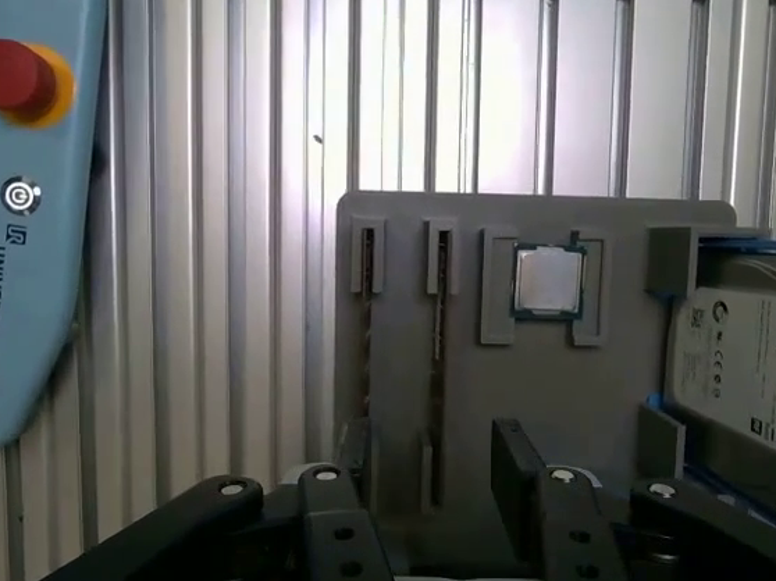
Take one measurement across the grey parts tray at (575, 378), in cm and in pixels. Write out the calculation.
Physical size: about 17.1 cm
Opposite edges: (335, 369), (660, 378)
Size in pixels = sqrt((660 - 335)^2 + (378 - 369)^2) = 325 px
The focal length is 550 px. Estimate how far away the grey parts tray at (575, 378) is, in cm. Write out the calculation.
Distance = focal length * physical size / size in pixels = 550 * 17.1 / 325 = 28.9 cm
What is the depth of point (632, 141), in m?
0.28
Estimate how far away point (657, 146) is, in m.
0.28
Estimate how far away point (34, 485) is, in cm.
29.1
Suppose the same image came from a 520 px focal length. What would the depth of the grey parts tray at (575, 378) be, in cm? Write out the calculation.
Distance = focal length * physical size / size in pixels = 520 * 17.1 / 325 = 27.4 cm
